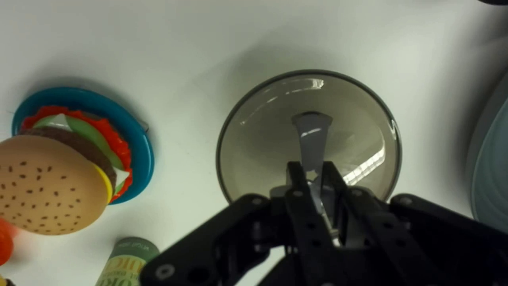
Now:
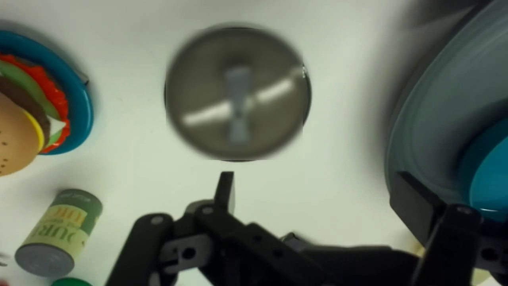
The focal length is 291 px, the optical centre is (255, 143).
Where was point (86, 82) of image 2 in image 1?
[147, 129]
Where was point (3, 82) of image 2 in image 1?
[74, 138]
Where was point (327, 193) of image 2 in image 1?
hidden
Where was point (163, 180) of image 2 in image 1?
hidden
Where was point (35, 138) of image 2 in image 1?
[105, 192]
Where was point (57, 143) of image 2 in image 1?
[119, 193]
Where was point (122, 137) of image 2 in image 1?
[180, 181]
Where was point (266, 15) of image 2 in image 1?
[328, 44]
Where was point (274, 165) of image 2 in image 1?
hidden
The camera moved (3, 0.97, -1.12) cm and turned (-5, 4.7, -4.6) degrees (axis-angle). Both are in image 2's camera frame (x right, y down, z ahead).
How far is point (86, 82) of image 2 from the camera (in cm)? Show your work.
Match in image 1: (147, 129)
Lens distortion: small
Corrected for the turn = (147, 129) rotated by (5, -4.7, 4.6) degrees = (120, 92)
Parallax in x = 120 - 86 = 34 px
Pixels from centre = 120 - 255 = -135 px
Depth = (focal length * move right - pixels from centre * move ahead) / parallax = (291 * 3 - (-135) * (-1.12)) / 34 = (873 - 151.2) / 34 = 721.8 / 34 = 21.2 cm
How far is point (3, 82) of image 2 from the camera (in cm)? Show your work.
Match in image 1: (74, 138)
Lens distortion: small
Corrected for the turn = (74, 138) rotated by (5, -4.7, 4.6) degrees = (40, 95)
Parallax in x = 40 - 3 = 37 px
Pixels from centre = 40 - 255 = -215 px
Depth = (focal length * move right - pixels from centre * move ahead) / parallax = (291 * 3 - (-215) * (-1.12)) / 37 = (873 - 240.8) / 37 = 632.2 / 37 = 17.1 cm
